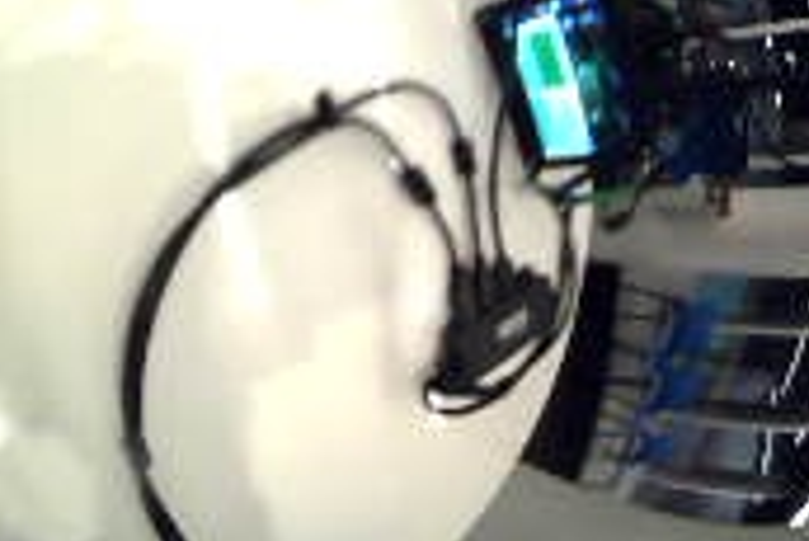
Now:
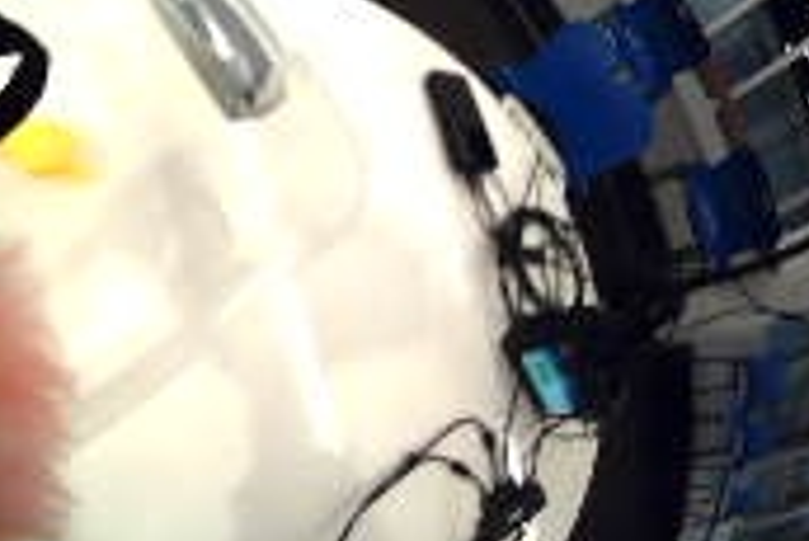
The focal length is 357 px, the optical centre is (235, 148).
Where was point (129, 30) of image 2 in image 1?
out of view
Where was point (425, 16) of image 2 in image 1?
out of view
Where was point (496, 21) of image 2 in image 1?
out of view
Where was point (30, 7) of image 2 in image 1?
out of view
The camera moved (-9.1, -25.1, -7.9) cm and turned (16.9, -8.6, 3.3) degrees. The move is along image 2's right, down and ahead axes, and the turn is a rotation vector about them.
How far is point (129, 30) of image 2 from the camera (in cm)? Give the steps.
In image 1: out of view, so can't triangulate
Depth by eye: about 28.8 cm
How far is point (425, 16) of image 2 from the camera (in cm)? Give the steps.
In image 1: out of view, so can't triangulate
Depth by eye: about 151.8 cm
